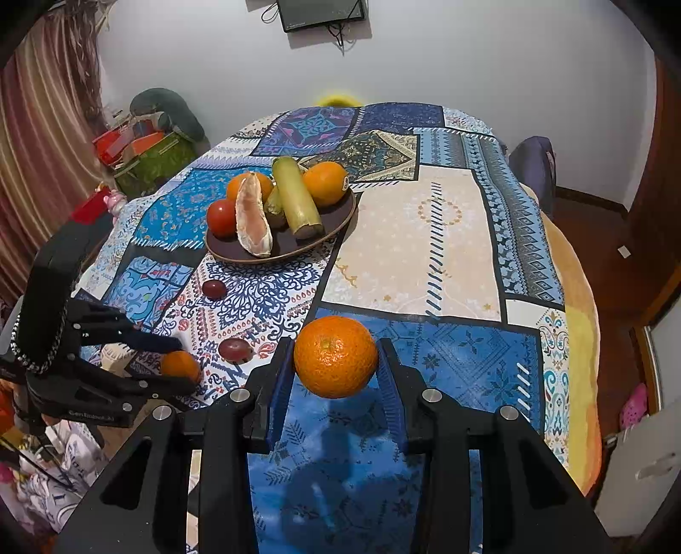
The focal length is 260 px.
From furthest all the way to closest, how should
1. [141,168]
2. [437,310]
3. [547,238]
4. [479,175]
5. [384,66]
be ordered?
1. [141,168]
2. [384,66]
3. [479,175]
4. [547,238]
5. [437,310]

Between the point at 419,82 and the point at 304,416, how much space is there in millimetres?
1402

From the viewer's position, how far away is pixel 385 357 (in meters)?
0.101

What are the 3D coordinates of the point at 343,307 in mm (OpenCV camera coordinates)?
(9, 22, 232)

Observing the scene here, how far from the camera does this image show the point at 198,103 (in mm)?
1204

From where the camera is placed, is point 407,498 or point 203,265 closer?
point 407,498

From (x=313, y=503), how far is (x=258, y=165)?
0.549 metres

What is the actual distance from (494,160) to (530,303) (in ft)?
1.050

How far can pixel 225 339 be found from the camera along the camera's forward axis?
0.203 metres

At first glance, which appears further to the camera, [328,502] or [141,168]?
[141,168]

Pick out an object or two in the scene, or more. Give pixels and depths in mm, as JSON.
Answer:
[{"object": "brown plate", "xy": [340, 213], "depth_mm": 299}, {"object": "pomelo segment", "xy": [252, 222], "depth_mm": 270}, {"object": "mandarin", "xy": [336, 357], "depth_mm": 101}, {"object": "patchwork cloth", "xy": [426, 239], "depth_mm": 263}, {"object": "tomato", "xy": [220, 217], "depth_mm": 289}]

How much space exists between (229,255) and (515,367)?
300 millimetres

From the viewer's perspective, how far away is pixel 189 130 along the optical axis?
1262mm

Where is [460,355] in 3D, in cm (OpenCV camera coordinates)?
(9.9, 5.6, 18.2)

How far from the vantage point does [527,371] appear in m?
0.158

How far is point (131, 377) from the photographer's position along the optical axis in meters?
0.138

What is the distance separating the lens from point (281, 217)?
0.295 meters

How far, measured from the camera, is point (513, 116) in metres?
0.918
